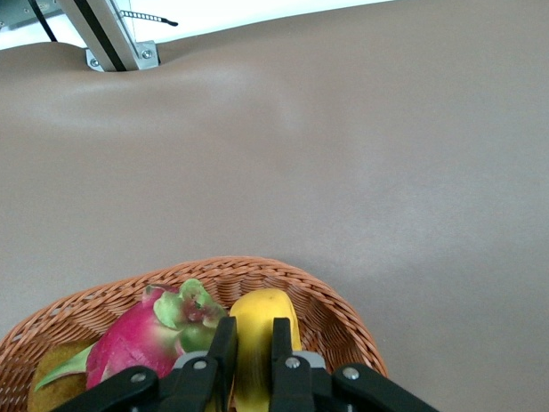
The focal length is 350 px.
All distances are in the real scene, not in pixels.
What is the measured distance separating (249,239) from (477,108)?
1.047ft

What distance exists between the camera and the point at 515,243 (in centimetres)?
37.4

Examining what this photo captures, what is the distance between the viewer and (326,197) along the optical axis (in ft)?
1.236

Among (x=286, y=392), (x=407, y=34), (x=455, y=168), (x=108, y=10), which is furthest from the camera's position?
(x=407, y=34)

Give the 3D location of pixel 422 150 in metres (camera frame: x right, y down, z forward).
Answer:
(0.171, -0.064, 0.397)

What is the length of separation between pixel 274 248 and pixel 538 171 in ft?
1.063

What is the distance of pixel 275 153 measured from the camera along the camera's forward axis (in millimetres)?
387

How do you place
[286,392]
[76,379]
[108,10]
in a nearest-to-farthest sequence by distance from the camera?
[286,392], [76,379], [108,10]

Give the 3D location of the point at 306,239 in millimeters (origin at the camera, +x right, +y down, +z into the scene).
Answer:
(34, 36, 364)

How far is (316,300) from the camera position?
29.1 centimetres

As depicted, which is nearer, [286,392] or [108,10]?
[286,392]

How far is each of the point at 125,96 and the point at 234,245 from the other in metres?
0.212

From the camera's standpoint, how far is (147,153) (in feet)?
1.240

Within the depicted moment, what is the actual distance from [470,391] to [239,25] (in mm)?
479

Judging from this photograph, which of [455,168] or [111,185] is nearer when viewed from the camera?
[111,185]

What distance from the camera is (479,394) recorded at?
0.332 meters

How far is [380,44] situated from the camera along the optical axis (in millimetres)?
431

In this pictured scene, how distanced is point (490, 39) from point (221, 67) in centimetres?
35.0

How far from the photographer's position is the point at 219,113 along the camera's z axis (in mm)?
395

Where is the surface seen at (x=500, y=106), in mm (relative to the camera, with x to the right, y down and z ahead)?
(278, -122, 418)

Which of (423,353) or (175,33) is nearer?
(423,353)

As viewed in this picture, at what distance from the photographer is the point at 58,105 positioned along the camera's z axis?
38.6 cm

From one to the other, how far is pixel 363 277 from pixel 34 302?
1.081ft
